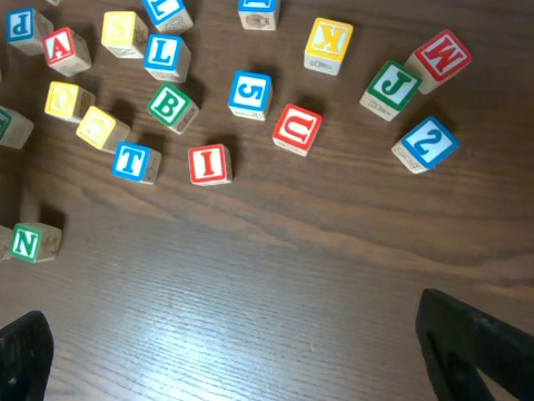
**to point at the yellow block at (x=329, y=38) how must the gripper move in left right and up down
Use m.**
right: 0.08, up: 0.07

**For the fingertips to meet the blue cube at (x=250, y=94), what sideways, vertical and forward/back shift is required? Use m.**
right: 0.02, up: 0.03, forward: 0.23

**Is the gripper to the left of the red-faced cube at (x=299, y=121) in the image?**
Yep.

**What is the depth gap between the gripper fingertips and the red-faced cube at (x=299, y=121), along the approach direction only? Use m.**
0.21

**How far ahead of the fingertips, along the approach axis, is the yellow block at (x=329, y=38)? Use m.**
0.23

